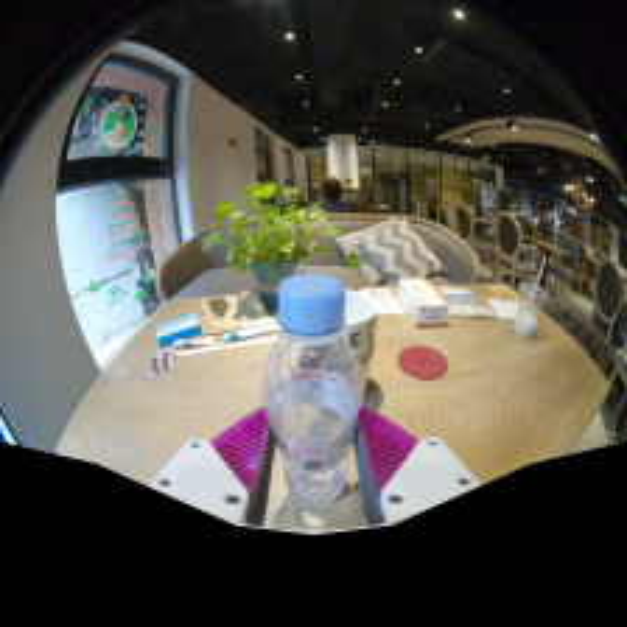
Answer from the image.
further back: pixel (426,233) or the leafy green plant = pixel (426,233)
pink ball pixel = No pink ball in this image
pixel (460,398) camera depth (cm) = 29.2
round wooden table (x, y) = (169,407)
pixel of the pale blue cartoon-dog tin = Pale blue cartoon-dog tin not visible
